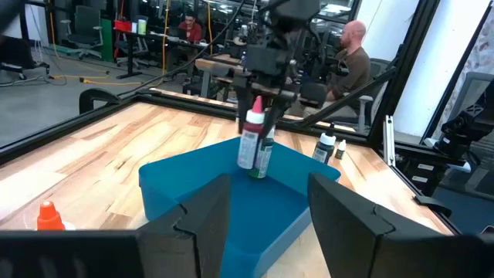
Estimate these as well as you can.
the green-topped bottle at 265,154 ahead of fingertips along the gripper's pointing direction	315 mm
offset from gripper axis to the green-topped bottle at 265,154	right: 18 mm, down: 119 mm
